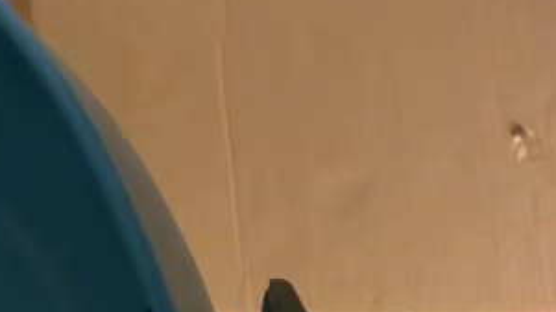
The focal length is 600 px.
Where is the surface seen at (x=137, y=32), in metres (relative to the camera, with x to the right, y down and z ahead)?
(-0.113, -0.099, 0.469)

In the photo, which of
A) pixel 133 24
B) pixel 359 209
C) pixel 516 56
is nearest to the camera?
pixel 516 56

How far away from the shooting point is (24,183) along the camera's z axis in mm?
123

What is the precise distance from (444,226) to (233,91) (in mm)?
176

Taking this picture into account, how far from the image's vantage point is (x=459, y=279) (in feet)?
1.35

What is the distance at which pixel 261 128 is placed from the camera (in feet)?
1.46

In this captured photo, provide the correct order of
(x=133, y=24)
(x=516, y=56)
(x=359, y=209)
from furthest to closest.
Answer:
(x=133, y=24) > (x=359, y=209) > (x=516, y=56)

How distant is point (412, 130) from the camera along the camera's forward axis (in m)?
0.42

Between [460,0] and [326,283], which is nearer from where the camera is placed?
[460,0]

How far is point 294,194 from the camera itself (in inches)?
17.35

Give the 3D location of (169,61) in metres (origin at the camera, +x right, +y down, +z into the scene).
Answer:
(-0.086, -0.074, 0.463)

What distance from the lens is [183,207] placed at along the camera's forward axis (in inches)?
18.22

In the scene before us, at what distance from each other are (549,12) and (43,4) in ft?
1.28

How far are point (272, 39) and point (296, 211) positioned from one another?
0.13 m

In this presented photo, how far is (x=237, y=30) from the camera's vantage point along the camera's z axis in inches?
17.61

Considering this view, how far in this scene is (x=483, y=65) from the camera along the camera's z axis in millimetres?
402

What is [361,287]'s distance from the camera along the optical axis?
0.43 m

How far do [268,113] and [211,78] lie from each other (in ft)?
0.17

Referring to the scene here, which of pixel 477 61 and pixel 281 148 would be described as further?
pixel 281 148

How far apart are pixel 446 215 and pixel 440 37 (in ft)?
0.39

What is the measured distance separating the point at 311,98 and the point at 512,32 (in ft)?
0.46

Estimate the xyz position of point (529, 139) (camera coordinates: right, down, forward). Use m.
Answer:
(0.160, -0.011, 0.397)

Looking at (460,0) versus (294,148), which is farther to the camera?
(294,148)
